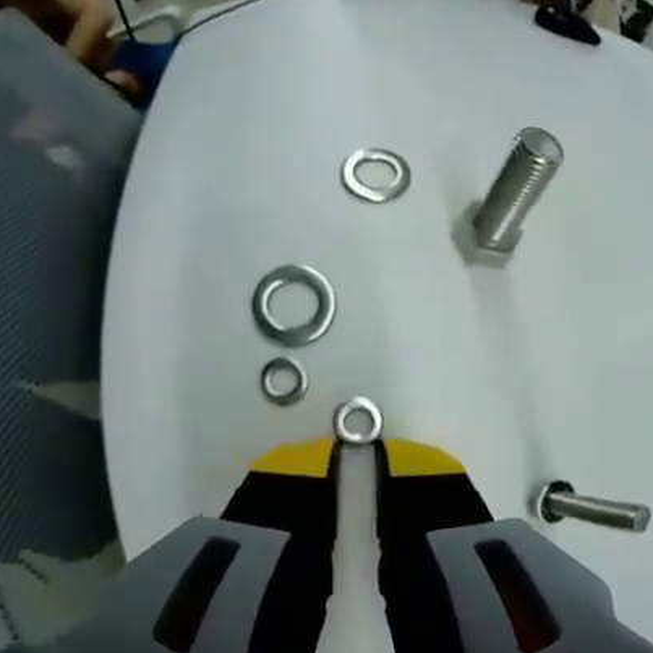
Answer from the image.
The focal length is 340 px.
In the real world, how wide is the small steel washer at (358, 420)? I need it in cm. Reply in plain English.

The small steel washer at (358, 420) is approximately 1.8 centimeters in width.

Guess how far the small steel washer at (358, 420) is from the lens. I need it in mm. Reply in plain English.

Along the camera's viewing axis, the small steel washer at (358, 420) is 126 millimeters out.

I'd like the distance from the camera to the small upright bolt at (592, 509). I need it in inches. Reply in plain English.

From the lens, the small upright bolt at (592, 509) is about 3.1 inches away.

